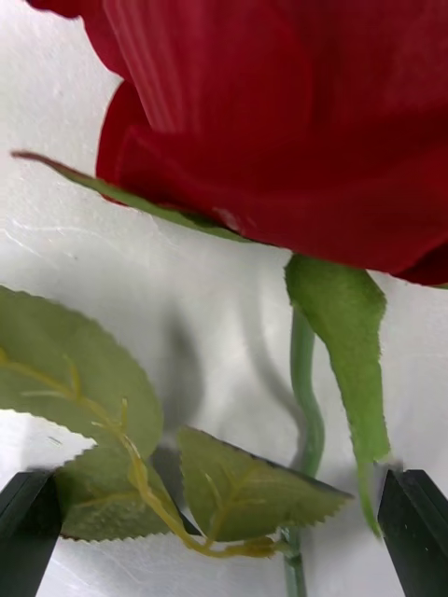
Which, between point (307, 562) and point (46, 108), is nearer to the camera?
point (46, 108)

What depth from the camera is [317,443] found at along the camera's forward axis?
0.328 ft

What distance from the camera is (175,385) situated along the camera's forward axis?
0.095 metres

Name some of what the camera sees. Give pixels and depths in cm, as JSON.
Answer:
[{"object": "stem", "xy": [306, 374], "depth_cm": 9.5}]

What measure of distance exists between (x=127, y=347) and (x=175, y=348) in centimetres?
1.2

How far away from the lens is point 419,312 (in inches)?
3.64

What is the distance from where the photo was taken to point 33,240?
0.281 ft

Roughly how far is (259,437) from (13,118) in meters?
0.098

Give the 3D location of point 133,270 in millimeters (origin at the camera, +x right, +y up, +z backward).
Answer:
(-21, 7, -88)

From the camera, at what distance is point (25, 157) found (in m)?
0.082

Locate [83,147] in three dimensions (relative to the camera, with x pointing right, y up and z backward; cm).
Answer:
(-3.1, 3.4, -8.1)

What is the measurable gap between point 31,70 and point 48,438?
0.290 feet

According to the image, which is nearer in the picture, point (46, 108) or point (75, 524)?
point (46, 108)

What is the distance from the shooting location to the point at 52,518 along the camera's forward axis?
0.096 metres

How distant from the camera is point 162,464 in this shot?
9.8 cm

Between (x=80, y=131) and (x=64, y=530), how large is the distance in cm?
10.5

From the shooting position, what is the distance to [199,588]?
110mm
